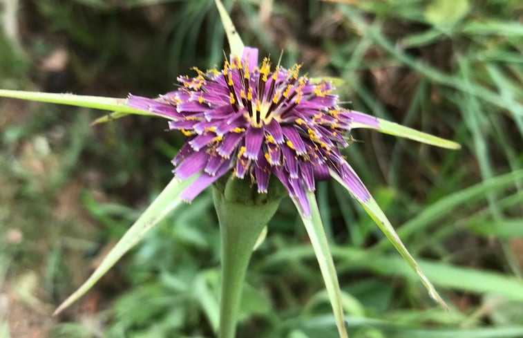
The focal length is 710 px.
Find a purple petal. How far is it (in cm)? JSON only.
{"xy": [202, 184], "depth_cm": 12.9}
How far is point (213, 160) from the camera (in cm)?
13.2
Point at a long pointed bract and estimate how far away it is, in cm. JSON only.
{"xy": [134, 235], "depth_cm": 12.2}
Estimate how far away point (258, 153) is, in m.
0.129
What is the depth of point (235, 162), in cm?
13.1
